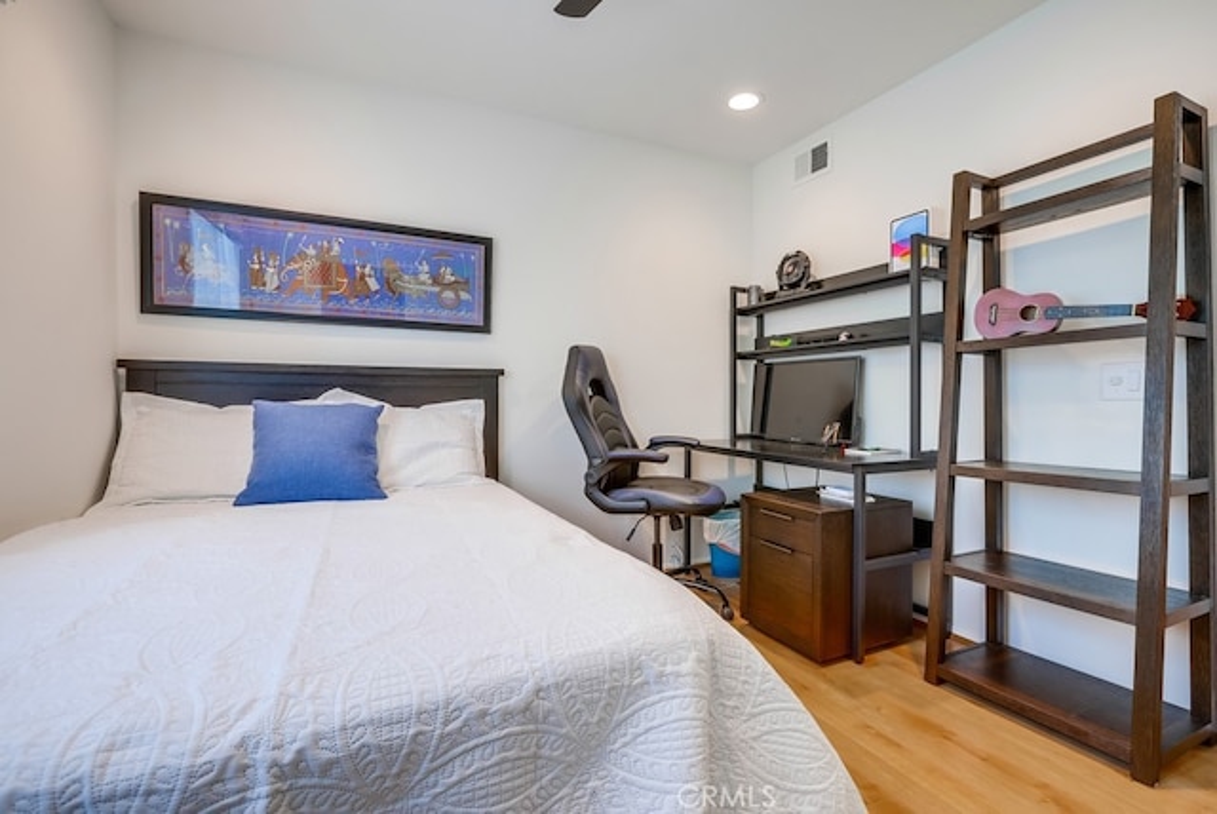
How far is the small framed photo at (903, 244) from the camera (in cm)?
252.5
